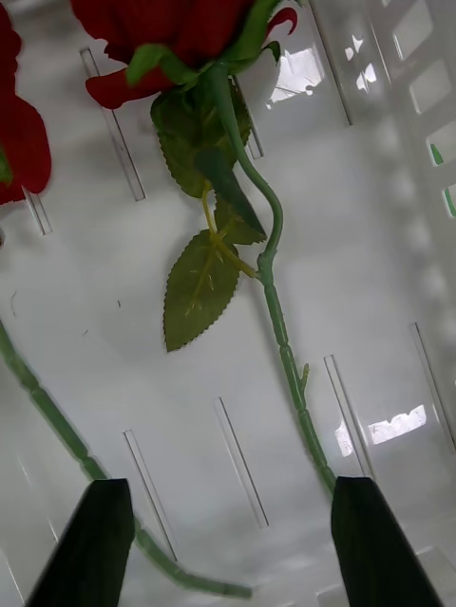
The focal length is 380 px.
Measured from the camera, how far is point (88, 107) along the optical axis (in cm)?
17.2

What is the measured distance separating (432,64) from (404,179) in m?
0.047

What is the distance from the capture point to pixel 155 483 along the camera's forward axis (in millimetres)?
184

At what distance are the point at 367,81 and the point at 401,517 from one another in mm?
217

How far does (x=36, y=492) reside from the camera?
181 mm

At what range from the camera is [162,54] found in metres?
0.120

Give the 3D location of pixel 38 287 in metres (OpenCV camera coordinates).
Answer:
(-0.088, -0.008, 0.176)

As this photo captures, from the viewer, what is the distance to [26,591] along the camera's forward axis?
18.5cm

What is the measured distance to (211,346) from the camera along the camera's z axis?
18.1 cm

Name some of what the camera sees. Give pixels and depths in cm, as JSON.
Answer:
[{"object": "red flower", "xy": [180, 28], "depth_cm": 11.9}]

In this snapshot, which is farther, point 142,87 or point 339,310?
point 339,310

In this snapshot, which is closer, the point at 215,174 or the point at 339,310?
the point at 215,174

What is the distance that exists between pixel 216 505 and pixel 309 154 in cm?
17.9

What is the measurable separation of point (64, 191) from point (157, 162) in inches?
1.79

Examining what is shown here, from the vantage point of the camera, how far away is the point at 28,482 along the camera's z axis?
0.180 m

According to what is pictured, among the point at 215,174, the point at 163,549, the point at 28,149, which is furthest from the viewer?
the point at 163,549

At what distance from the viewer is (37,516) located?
18.1 centimetres

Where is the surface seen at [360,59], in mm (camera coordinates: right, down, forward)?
(65, -118, 176)
